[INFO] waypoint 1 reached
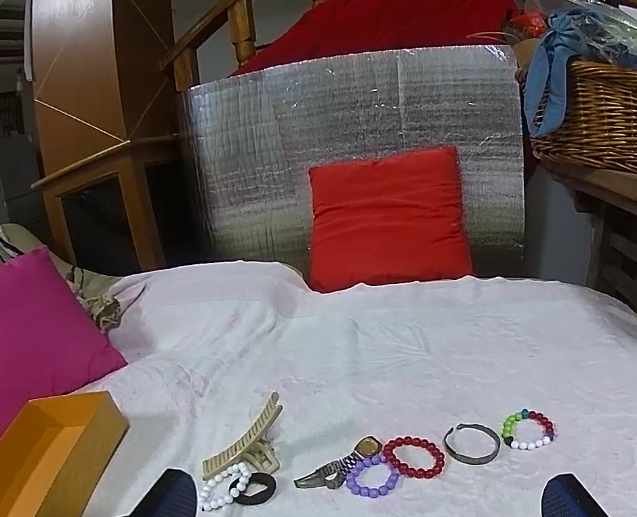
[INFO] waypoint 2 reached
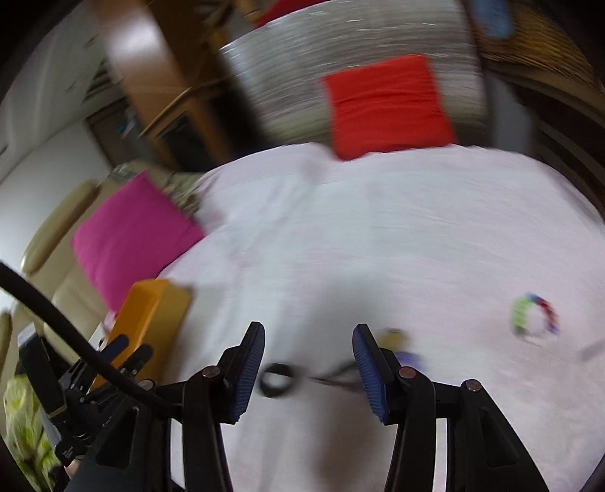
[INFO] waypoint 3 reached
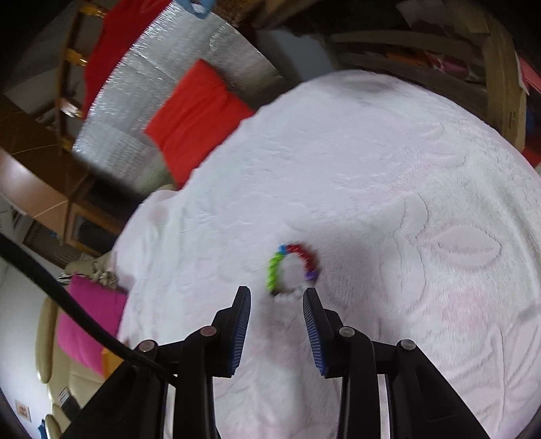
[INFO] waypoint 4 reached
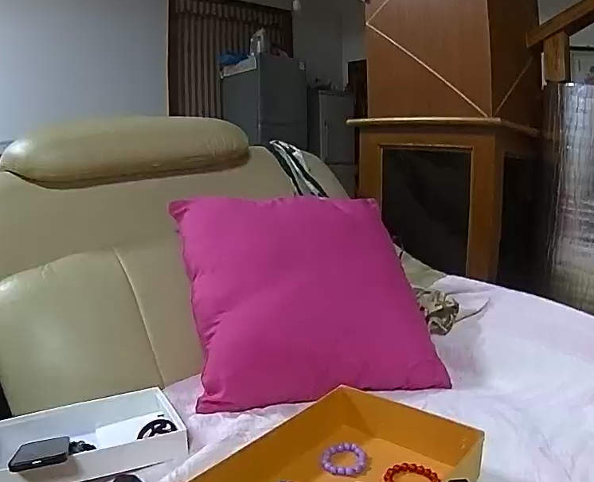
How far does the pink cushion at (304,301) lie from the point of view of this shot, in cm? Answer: 70.3
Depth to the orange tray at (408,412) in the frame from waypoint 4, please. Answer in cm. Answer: 52.3
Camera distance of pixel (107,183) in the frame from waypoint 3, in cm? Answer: 86.4
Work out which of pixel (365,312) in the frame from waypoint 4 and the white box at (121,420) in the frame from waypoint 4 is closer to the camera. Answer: white box at (121,420) in the frame from waypoint 4
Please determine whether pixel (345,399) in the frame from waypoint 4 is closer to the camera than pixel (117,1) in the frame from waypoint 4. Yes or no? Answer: Yes.
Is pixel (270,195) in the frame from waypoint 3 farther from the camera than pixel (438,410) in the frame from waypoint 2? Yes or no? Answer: Yes.
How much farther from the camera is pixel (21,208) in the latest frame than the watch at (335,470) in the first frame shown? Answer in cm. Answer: 39.4
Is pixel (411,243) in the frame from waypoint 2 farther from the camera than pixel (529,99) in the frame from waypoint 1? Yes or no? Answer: No.
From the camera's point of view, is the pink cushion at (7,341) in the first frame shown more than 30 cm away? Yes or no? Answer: Yes.
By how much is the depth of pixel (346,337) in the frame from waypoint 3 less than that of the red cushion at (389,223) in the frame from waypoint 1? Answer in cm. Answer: 96.7
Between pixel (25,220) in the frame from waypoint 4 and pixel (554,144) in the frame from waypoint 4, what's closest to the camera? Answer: pixel (25,220) in the frame from waypoint 4
